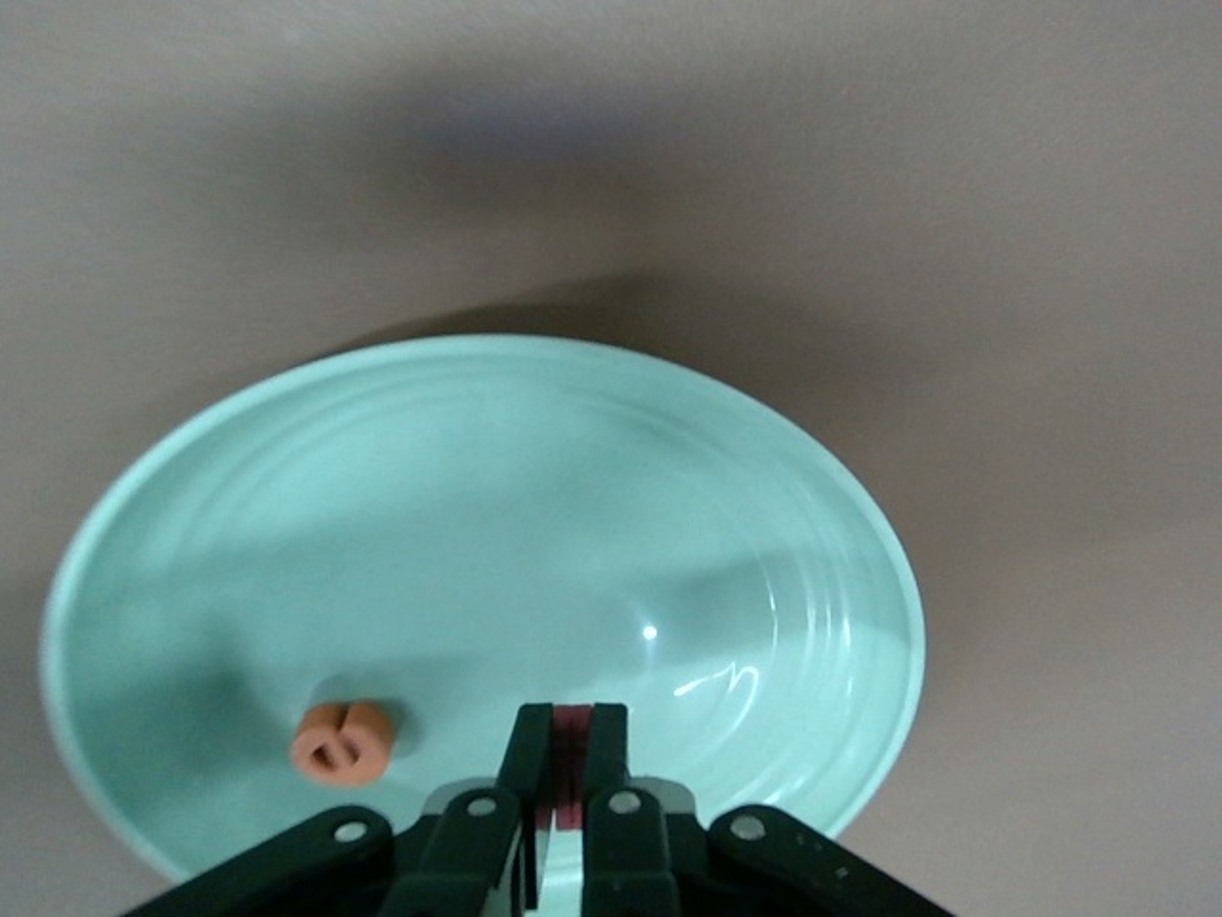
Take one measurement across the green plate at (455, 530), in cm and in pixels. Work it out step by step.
True size ≈ 17.8 cm
Edges: (47, 624), (908, 568)
Size in pixels = √((908 − 47)² + (624 − 568)²) = 863 px
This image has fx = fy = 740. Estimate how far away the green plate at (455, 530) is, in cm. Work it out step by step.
Depth = focal length × true size / size in pixels = 740 × 17.8 / 863 = 15.3 cm
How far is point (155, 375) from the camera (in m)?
0.15
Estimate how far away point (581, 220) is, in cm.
14.5
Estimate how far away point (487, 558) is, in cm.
17.5
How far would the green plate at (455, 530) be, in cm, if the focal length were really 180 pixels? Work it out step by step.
Depth = focal length × true size / size in pixels = 180 × 17.8 / 863 = 3.7 cm
